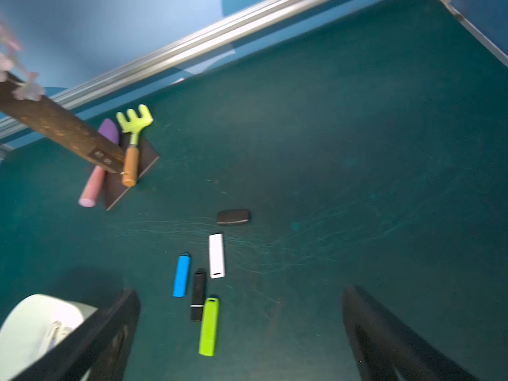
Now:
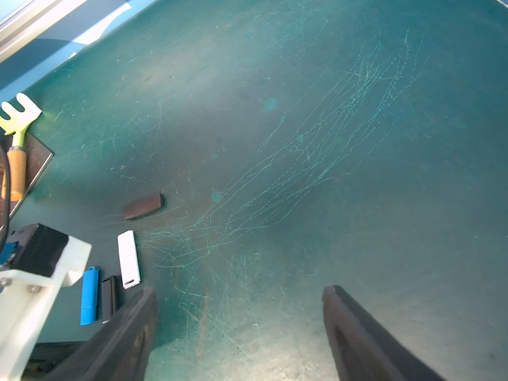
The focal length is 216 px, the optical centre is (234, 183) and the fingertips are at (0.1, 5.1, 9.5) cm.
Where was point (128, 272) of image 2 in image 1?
[216, 266]
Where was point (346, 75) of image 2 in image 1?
[421, 155]
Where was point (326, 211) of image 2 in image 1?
[389, 262]
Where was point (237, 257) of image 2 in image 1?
[307, 278]
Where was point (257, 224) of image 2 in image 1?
[327, 256]
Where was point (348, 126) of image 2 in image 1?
[417, 198]
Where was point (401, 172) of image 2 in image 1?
[461, 248]
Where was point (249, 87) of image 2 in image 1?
[332, 144]
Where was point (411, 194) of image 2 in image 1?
[468, 268]
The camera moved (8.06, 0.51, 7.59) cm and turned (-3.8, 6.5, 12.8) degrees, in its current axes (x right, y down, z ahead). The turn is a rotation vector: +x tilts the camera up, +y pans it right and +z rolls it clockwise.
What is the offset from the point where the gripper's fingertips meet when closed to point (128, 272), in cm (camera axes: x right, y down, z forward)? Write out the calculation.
Same point in image 1: (216, 266)
Lens distortion: small
Without the rotation = (216, 266) rotated by (3.8, -6.5, -12.8) degrees = (209, 255)
Shift in x = 209 - 128 = 81 px
Pixels from centre = 209 - 234 = -25 px
Depth = (focal length * move right - pixels from centre * move ahead) / shift = (216 * 8.06 - (-25) * 7.59) / 81 = (1740.96 - (-189.75)) / 81 = 1930.71 / 81 = 23.8 cm
Right of the camera: about -11.7 cm
Down from the camera: about 9.2 cm
Offset = (right, down, depth) - fingertips = (-11.7, 9.2, 23.8) - (0.1, 5.1, 9.5) = (-11.8, 4.1, 14.3) cm
Between the fingers? no
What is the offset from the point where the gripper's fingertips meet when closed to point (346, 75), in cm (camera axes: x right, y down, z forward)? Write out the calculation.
Same point in image 1: (421, 155)
Lens distortion: small, but non-square pixels can throw off triangulation
Depth: about 24.6 cm
Right of the camera: about 12.8 cm
Down from the camera: about -11.4 cm
Offset = (right, down, depth) - fingertips = (12.8, -11.4, 24.6) - (0.1, 5.1, 9.5) = (12.7, -16.5, 15.1) cm
Between the fingers? no
